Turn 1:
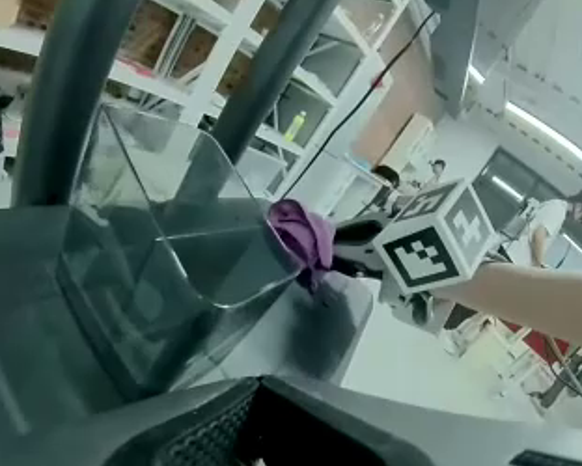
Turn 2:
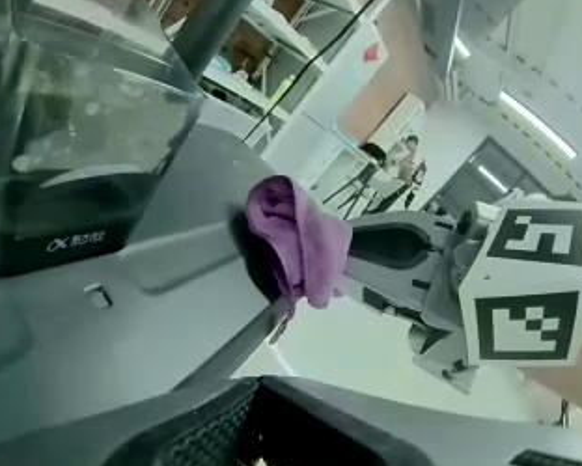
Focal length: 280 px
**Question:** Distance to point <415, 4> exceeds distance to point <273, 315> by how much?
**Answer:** ~247 cm

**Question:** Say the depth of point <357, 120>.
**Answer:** ~371 cm

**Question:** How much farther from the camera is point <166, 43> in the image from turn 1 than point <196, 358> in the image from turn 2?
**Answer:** 130 cm

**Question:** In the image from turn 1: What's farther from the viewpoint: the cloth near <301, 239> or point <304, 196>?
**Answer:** Point <304, 196>

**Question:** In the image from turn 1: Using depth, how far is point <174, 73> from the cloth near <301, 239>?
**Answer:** ~180 cm

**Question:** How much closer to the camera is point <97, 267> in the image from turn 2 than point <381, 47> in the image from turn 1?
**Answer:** 261 cm

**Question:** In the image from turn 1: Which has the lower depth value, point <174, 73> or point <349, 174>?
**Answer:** Point <174, 73>

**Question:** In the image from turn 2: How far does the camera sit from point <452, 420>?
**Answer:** ~7 cm

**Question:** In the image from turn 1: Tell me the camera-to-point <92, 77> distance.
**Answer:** ~14 cm

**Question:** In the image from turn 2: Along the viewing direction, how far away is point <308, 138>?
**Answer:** ~236 cm

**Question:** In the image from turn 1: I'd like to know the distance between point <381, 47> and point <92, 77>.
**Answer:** ~340 cm

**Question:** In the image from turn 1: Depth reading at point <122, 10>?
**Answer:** ~12 cm

